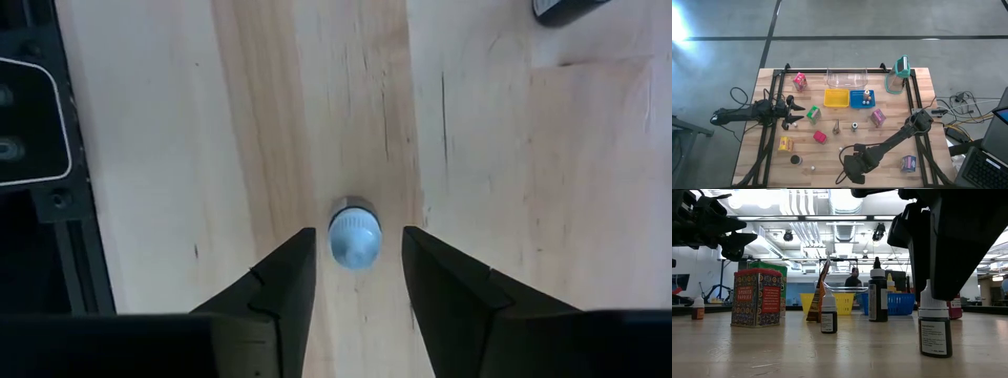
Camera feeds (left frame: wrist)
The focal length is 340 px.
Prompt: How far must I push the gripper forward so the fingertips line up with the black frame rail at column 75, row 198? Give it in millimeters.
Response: 35 millimeters in the pointing direction.

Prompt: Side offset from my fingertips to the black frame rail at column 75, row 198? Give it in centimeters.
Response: It's 11.8 centimeters to the left.

